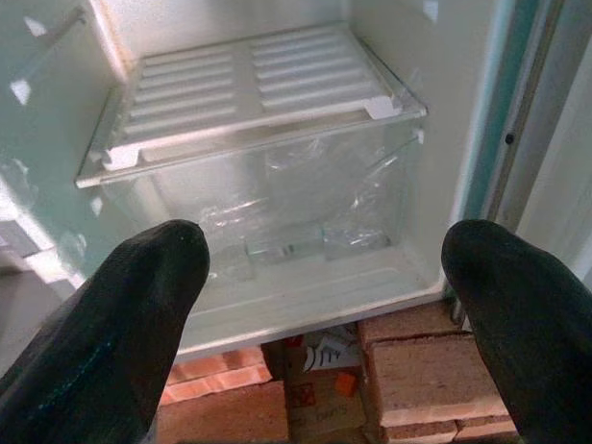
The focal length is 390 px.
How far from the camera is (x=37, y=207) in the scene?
33.0 centimetres

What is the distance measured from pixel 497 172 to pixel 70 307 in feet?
1.164

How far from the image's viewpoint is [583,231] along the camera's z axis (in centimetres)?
25.6

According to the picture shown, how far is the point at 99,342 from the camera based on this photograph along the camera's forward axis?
5.8 centimetres

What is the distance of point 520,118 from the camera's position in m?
0.300

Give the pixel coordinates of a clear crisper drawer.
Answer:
(282, 207)

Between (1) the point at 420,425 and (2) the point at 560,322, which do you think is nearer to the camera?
(2) the point at 560,322

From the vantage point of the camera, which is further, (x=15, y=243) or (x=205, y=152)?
(x=205, y=152)

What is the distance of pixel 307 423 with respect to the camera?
64.7cm

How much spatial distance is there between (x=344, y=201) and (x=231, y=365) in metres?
0.299

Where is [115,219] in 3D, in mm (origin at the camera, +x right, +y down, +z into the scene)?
(-208, -3, 458)

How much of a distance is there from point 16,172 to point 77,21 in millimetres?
249

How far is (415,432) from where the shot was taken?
51.0cm

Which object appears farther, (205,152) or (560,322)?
(205,152)

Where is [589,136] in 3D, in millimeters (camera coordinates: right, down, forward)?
(183, -53, 242)

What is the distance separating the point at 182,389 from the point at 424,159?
48.6cm

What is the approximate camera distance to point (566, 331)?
0.061m

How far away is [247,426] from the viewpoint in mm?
600
